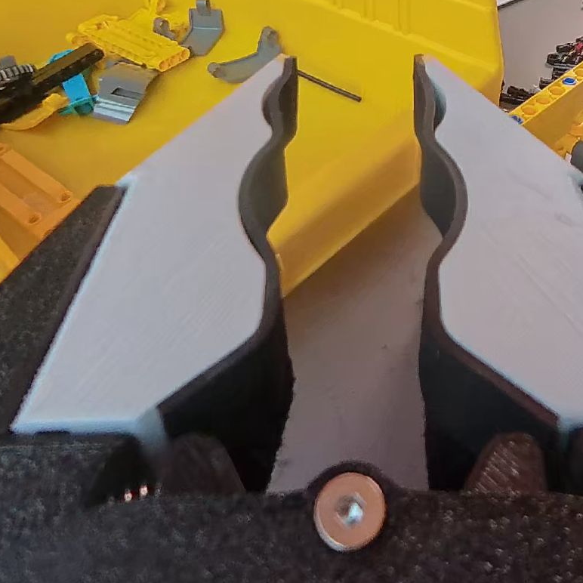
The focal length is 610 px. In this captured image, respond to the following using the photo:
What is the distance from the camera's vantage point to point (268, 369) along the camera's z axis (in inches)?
3.05

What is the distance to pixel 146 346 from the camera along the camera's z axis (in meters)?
0.077

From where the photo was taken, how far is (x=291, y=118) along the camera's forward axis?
12.4 cm

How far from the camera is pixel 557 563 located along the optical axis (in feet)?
0.178

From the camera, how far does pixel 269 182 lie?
0.100m

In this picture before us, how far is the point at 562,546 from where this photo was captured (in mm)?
55

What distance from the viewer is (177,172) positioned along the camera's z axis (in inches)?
3.88
